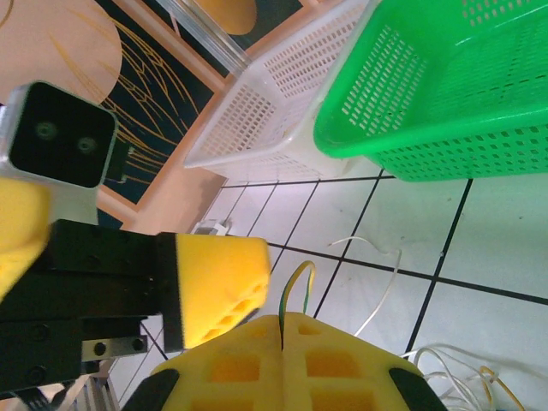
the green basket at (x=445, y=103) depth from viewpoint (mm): 348
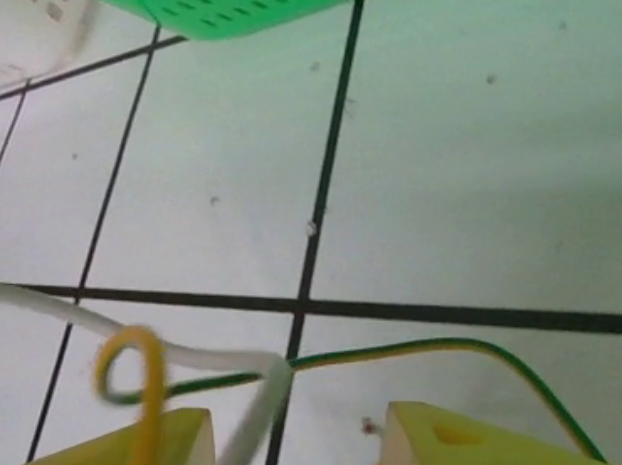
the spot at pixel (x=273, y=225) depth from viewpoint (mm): 184
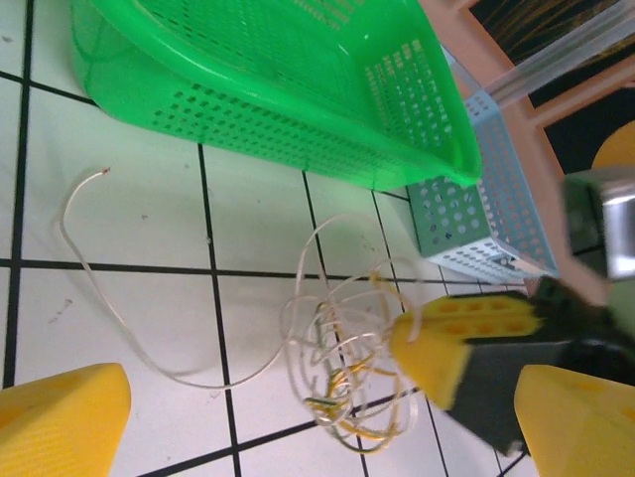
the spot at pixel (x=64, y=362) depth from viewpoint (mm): 171
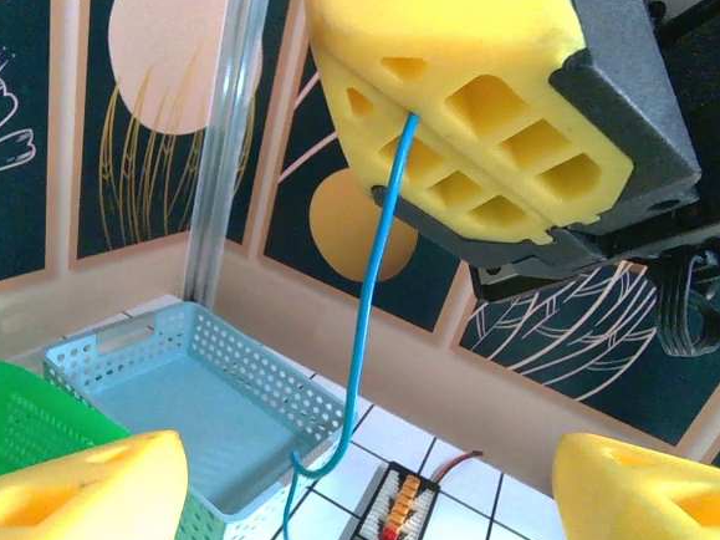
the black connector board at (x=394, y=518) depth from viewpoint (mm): 518
